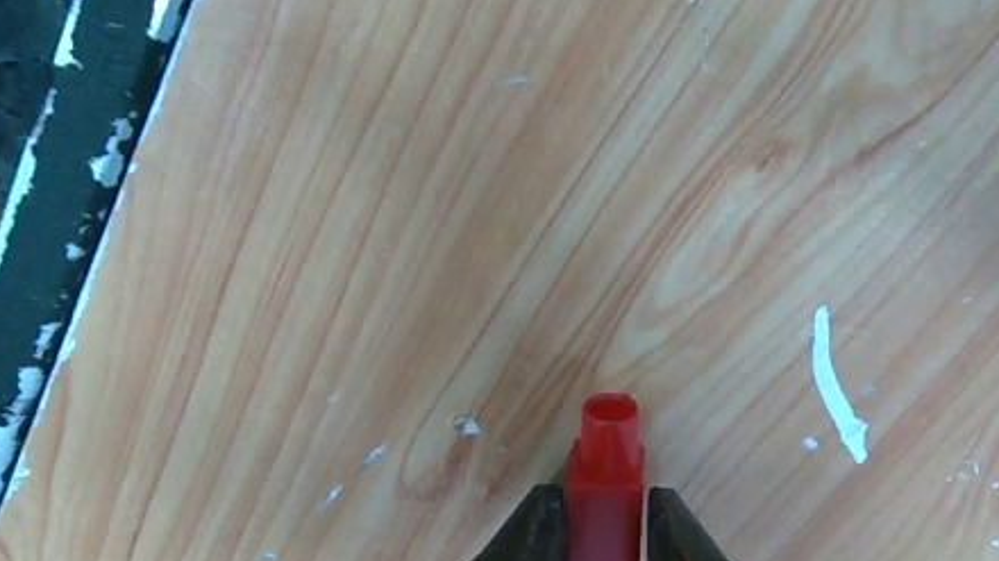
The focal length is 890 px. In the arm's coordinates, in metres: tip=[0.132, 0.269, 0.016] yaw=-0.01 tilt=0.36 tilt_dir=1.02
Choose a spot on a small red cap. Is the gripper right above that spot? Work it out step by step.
Small red cap: pixel (605, 469)
Going straight down, the gripper lands at: (572, 501)
Error right in the picture ≈ 0.004 m
Error up in the picture ≈ 0.011 m
Picture right, in the arm's axes = (cos(yaw), sin(yaw)) = (cos(-0.01), sin(-0.01)) = (1.000, -0.010)
Picture up, in the arm's axes = (-sin(yaw), cos(yaw)) = (0.010, 1.000)
Move = error right × picture right + error up × picture up = 0.004 × (1.000, -0.010) + 0.011 × (0.010, 1.000) = (0.004, 0.011) m
Goal = tip + move = (0.132, 0.269) + (0.004, 0.011) = (0.136, 0.280) m
Length of the move = √(0.004² + 0.011²) = 0.012 m
Lined up (within 0.02 m)? 0.012 < 0.02, so yes
